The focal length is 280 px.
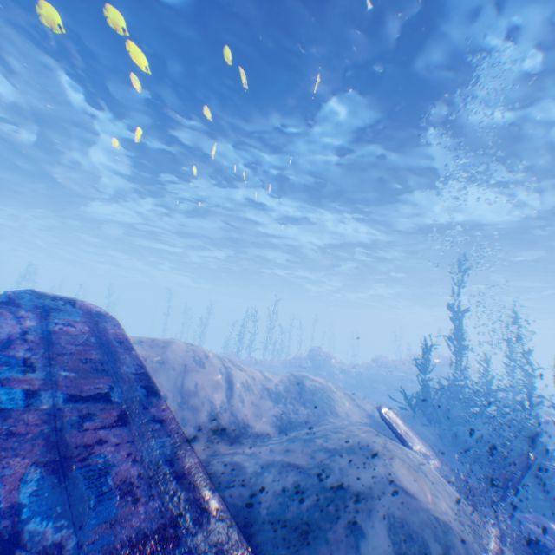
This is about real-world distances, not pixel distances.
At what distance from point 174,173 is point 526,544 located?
19821 mm

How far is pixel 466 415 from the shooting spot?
10352 millimetres

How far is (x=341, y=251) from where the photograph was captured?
1028 inches

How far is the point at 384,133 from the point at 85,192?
71.5ft

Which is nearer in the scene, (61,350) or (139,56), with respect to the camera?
(61,350)

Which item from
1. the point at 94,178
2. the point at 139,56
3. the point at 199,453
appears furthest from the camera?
the point at 94,178

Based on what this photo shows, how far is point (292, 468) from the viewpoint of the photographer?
15.5ft

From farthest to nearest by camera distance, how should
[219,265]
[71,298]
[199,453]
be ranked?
[219,265]
[199,453]
[71,298]

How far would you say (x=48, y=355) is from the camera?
3.81 m

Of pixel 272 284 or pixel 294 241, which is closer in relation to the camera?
pixel 294 241

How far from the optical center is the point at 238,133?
12.8m

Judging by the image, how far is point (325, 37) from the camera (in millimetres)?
8359

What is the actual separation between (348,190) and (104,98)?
41.2 feet

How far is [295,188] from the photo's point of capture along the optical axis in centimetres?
1672

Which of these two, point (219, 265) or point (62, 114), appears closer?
point (62, 114)

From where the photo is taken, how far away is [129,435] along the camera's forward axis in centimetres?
366

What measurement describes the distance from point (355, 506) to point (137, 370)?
392 centimetres

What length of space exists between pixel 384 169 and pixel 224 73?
27.8ft

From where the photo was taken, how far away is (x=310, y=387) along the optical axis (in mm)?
9438

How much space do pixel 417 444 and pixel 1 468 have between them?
7372mm

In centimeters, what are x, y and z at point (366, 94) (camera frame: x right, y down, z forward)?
(320, -660, 998)

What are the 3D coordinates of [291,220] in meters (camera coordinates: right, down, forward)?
(1.09, -4.33, 21.17)

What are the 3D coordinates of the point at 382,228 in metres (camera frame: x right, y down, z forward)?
(7.70, -3.58, 20.28)
